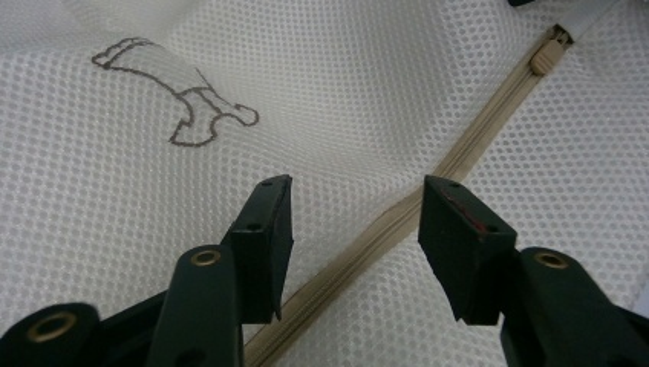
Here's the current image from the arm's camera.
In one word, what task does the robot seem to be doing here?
Unzipping

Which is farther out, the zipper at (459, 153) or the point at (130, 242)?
the zipper at (459, 153)

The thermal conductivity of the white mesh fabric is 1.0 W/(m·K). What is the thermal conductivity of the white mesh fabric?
The white mesh fabric's thermal conductivity is 1.0 W/(m·K).

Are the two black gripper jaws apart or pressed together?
Apart

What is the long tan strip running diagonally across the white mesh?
It is a zipper.

